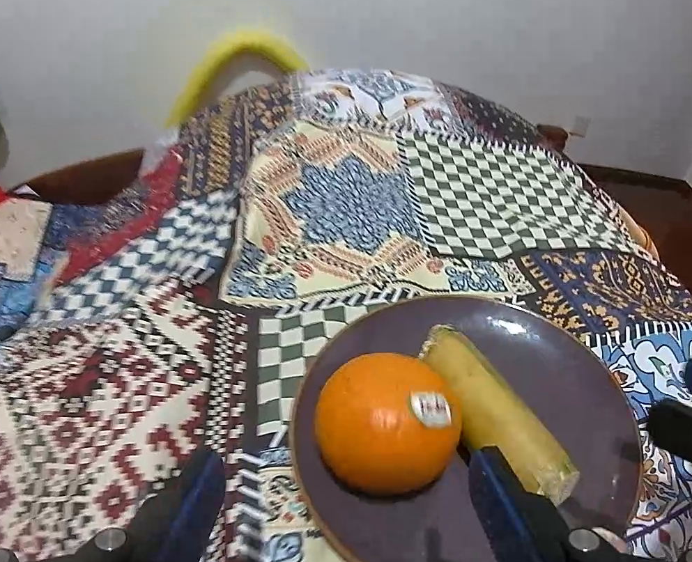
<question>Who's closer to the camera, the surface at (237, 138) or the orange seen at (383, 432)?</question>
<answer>the orange seen at (383, 432)</answer>
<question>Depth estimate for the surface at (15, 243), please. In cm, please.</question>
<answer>61.6 centimeters</answer>
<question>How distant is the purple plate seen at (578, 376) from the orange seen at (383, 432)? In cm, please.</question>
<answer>14.3 centimeters</answer>
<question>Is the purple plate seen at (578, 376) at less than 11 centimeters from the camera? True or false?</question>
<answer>false</answer>
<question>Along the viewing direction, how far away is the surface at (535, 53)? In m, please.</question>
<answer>1.264 meters</answer>
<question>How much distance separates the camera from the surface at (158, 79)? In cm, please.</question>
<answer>114.6 centimeters</answer>
